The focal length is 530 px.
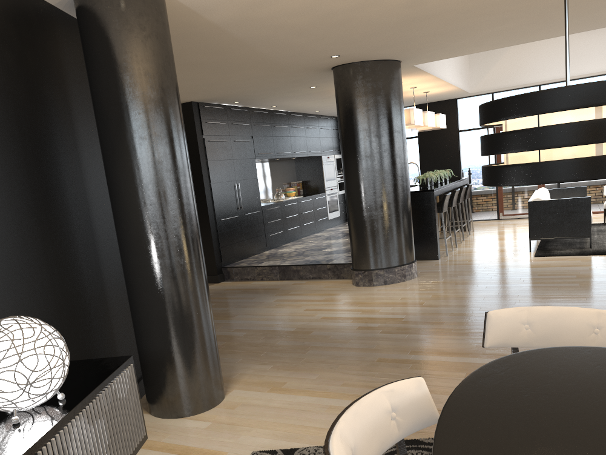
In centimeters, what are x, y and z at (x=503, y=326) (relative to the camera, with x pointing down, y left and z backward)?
(46, -92, -243)

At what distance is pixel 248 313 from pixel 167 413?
8.75 feet

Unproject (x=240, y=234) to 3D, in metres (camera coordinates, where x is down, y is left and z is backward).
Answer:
(0.11, 1.04, -8.92)

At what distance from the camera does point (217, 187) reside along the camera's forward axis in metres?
8.42

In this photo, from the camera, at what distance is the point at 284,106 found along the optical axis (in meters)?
9.91

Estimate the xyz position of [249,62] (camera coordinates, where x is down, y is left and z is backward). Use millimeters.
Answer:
(-1746, 568, -5893)

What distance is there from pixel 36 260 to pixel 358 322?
3.22 m

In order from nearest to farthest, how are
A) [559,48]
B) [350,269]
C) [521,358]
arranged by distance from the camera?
[521,358]
[350,269]
[559,48]

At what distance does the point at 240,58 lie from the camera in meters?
5.64

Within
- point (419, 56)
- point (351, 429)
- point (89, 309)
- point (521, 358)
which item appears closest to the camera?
point (351, 429)

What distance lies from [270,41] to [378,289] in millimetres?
3156

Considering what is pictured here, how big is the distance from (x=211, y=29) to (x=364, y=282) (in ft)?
11.9

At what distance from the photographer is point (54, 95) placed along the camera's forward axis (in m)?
3.35

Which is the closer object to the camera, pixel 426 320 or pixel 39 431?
pixel 39 431

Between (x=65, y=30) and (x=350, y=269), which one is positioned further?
(x=350, y=269)

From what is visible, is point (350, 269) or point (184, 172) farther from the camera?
point (350, 269)

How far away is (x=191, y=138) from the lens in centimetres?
813

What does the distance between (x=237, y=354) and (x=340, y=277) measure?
3.05 metres

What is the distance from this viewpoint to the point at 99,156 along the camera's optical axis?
3.86 m

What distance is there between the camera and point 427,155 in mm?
12463

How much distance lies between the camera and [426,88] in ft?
31.9

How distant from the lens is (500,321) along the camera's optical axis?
2.43m

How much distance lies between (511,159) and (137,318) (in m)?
2.65
